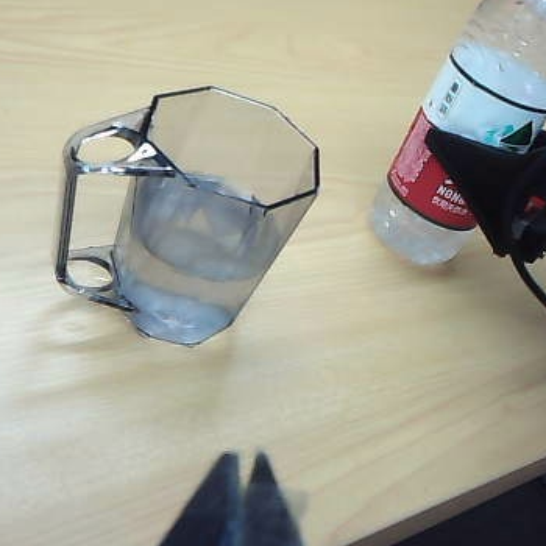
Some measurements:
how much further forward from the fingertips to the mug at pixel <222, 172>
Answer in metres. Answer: 0.242 metres
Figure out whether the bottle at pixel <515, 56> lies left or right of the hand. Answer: Right
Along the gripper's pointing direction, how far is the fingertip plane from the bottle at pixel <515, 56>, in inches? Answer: 12.1 inches
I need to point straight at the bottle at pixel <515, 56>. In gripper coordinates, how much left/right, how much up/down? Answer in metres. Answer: 0.115 metres right and 0.039 metres down
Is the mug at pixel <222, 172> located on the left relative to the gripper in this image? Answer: Yes
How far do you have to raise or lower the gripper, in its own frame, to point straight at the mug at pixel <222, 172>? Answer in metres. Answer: 0.076 metres down
